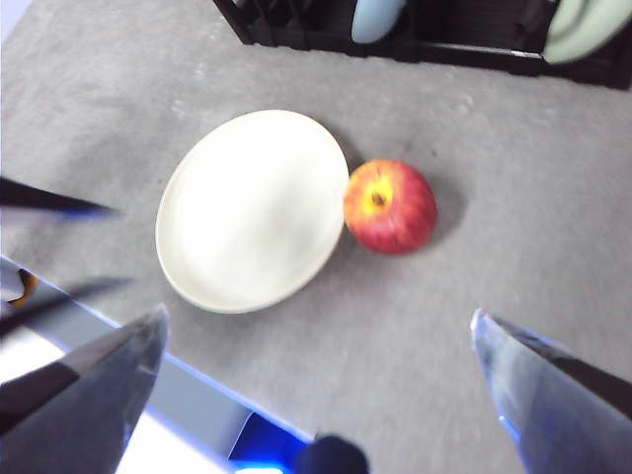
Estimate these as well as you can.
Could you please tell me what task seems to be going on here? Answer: The gripper seems to be getting ready to handle the items on the grey surface, perhaps to put the fruit on the dish.
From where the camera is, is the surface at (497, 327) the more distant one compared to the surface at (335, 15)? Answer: no
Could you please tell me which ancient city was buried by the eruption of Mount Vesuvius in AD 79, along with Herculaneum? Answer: Pompeii was buried by that eruption, along with Herculaneum.
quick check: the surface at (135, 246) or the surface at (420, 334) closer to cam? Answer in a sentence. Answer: Of the surface at (135, 246) and the surface at (420, 334), the lower depth value goes to the surface at (420, 334).
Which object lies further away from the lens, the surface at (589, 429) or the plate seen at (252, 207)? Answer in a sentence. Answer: Between the surface at (589, 429) and the plate seen at (252, 207), the one lying at greater depth is the plate seen at (252, 207).
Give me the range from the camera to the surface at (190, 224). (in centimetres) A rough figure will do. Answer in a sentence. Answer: The picture puts the surface at (190, 224) at a depth of 46 centimetres.
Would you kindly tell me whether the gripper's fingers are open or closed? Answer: Open
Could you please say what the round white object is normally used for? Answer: Holding or serving food
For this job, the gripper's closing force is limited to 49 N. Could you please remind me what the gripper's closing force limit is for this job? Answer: The gripper's closing force is limited to 49 N.
